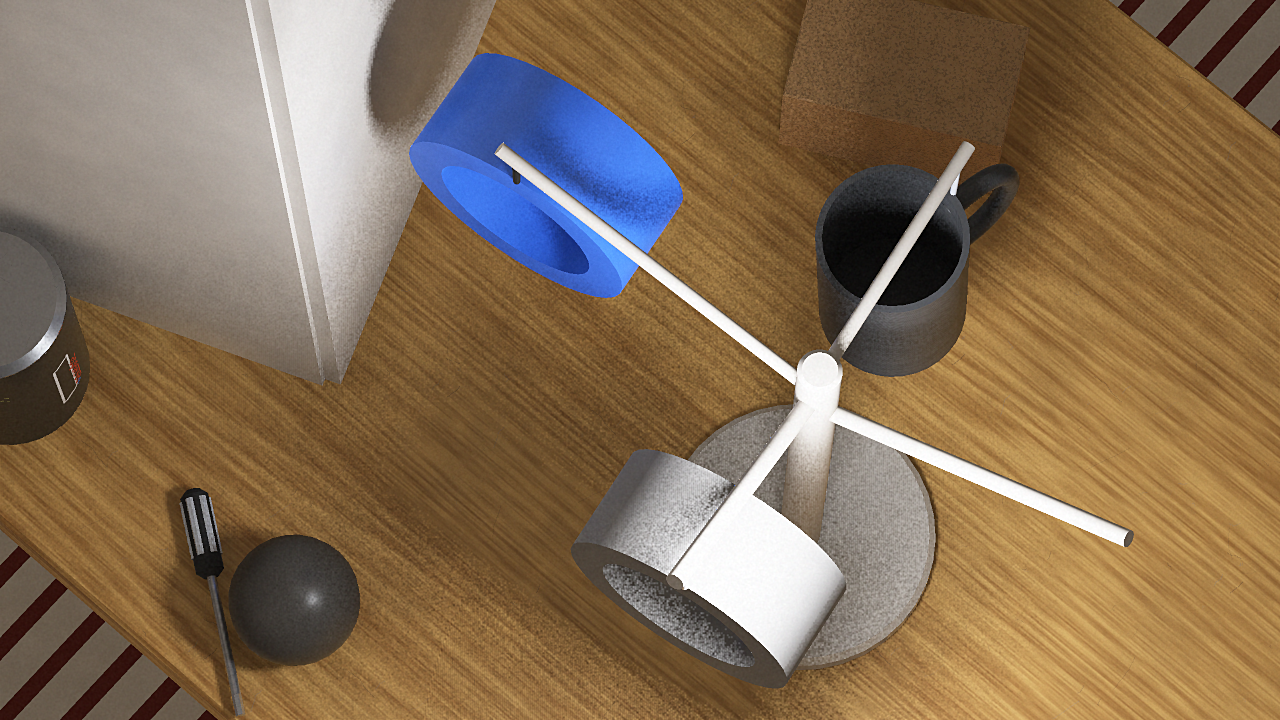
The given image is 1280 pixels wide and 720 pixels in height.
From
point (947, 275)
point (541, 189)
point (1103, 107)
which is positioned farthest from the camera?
point (1103, 107)

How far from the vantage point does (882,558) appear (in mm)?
2264

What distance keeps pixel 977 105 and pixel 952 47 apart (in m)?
0.03

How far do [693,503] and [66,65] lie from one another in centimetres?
31.4

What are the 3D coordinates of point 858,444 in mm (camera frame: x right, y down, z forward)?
(102, 39, 2281)

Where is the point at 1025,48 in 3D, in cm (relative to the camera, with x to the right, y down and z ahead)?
(18.0, -14.6, 228.6)

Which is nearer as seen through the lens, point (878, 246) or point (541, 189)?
point (541, 189)

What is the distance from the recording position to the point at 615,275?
2078 mm

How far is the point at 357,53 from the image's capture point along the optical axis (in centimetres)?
205.6

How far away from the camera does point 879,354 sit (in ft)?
7.09

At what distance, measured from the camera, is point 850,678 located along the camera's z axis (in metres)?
2.26

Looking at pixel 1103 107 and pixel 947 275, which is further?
pixel 1103 107

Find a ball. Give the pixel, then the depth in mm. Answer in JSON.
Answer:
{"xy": [294, 600], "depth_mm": 2211}

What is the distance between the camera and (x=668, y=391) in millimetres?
2303

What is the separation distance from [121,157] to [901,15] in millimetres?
409

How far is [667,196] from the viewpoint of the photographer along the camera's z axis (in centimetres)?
208.0

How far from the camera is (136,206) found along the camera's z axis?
2141 millimetres

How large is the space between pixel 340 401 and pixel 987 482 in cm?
39.9
